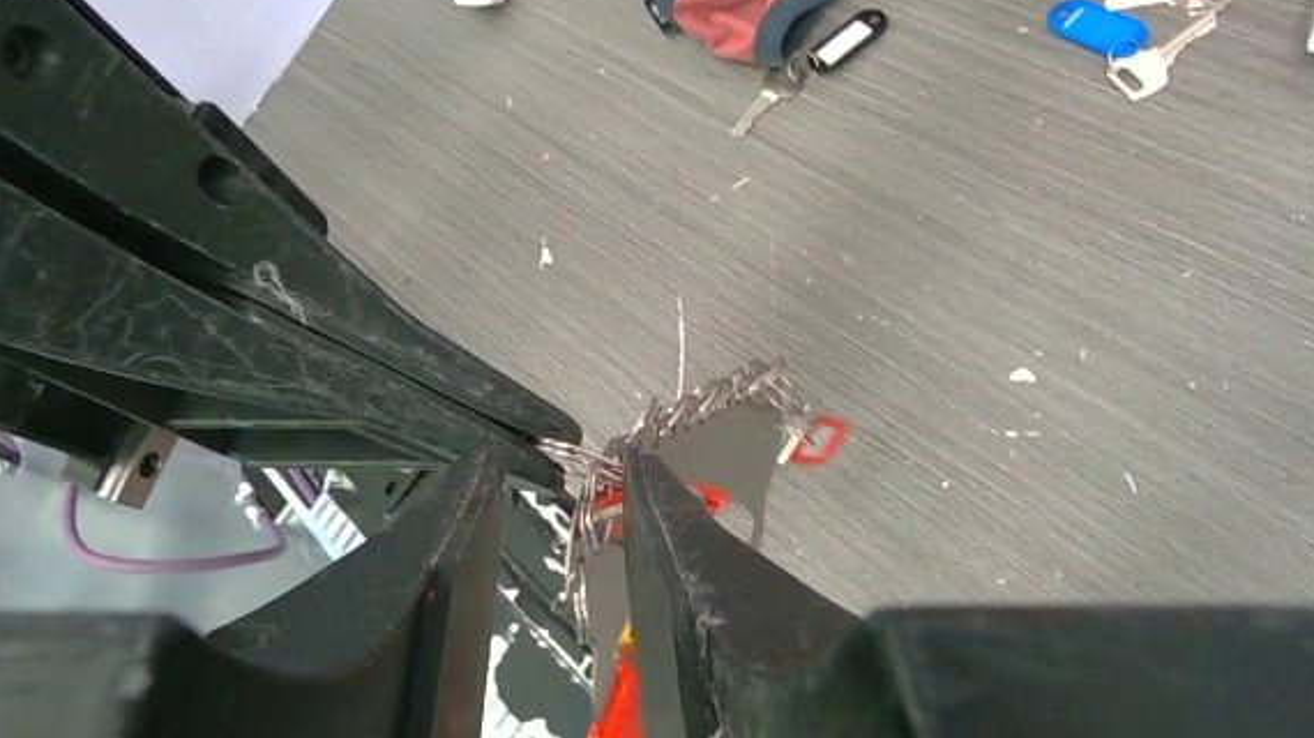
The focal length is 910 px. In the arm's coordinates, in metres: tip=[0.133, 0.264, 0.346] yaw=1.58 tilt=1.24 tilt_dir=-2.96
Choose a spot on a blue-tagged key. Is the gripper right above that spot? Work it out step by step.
Blue-tagged key: at (1116, 35)
Spot straight below the gripper: (885, 599)
Error right in the picture ≈ 0.140 m
Error up in the picture ≈ 0.261 m
Picture right, in the arm's axes = (cos(yaw), sin(yaw)) = (cos(1.58), sin(1.58)) = (-0.009, 1.000)
Picture up, in the arm's axes = (-sin(yaw), cos(yaw)) = (-1.000, -0.009)
Move = error right * picture right + error up * picture up = 0.140 * (-0.009, 1.000) + 0.261 * (-1.000, -0.009) = (-0.262, 0.138) m
Goal = tip + move = (0.133, 0.264) + (-0.262, 0.138) = (-0.129, 0.402) m
Length of the move = sqrt((-0.262)^2 + 0.138^2) = 0.296 m
Lined up (within 0.02 m)? 0.296 >= 0.02, so no
